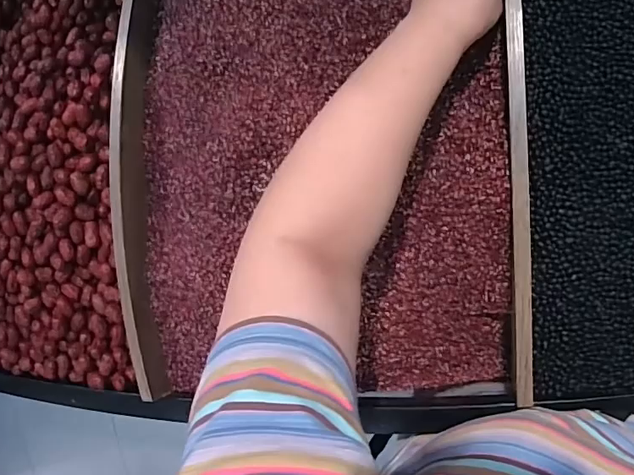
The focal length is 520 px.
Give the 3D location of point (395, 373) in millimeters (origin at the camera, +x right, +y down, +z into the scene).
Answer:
(77, 139, 520)

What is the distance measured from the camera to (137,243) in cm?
53.8

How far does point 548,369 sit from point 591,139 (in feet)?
0.731

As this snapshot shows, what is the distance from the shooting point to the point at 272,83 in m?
0.487

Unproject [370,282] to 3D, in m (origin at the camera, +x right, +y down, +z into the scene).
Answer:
(0.050, 0.042, 0.485)

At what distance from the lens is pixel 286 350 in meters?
0.265

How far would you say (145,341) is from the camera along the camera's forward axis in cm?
54.0

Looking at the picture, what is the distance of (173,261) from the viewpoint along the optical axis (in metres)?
0.524

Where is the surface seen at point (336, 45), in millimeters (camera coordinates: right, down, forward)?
(9, -182, 478)

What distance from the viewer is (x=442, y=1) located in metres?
0.366

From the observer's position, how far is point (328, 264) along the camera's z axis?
12.69 inches

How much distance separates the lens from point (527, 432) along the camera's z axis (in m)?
0.267

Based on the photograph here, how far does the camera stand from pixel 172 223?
539 millimetres
